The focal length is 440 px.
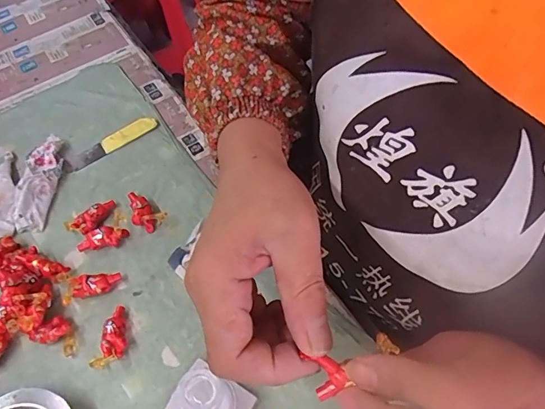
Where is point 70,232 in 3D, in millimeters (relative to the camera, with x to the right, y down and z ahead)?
(-181, 25, 380)

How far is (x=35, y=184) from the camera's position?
0.391m

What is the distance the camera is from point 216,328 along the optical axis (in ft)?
0.689

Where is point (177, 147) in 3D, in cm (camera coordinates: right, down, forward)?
(-9.6, -5.7, 43.5)

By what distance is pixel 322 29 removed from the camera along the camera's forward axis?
0.929 ft

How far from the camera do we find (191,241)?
0.368 metres

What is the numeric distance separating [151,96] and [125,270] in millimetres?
208

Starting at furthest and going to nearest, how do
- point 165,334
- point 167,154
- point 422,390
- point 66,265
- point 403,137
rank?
point 167,154 → point 66,265 → point 165,334 → point 403,137 → point 422,390

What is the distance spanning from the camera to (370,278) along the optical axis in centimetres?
31.4

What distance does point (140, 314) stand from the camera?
0.340 meters

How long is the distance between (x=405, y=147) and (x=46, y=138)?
359 mm

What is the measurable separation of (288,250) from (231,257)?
29 mm

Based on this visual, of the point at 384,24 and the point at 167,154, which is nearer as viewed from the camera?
the point at 384,24

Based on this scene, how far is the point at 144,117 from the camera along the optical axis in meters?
0.452

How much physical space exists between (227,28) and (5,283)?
0.825ft

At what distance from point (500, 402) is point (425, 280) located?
10.4 centimetres

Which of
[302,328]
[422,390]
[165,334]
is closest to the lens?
[422,390]

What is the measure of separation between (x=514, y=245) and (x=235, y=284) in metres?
0.153

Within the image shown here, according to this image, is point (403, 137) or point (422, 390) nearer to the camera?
point (422, 390)

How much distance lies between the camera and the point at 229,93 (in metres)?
0.298

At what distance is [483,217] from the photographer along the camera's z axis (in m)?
0.255

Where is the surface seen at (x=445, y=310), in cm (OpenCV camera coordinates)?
(10.8, 6.7, 28.7)

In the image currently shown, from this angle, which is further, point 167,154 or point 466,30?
point 167,154
